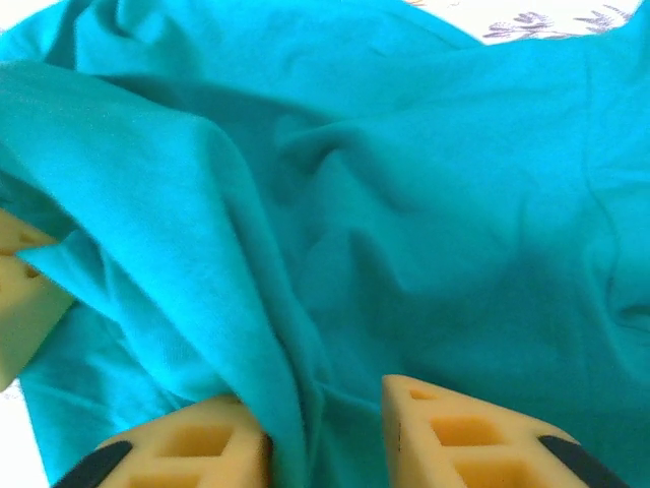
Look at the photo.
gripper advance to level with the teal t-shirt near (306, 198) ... 9.4cm
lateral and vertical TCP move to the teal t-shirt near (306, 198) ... 1.0cm to the left; 1.7cm up
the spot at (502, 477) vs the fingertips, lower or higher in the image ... lower
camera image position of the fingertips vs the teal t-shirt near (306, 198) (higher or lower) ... lower
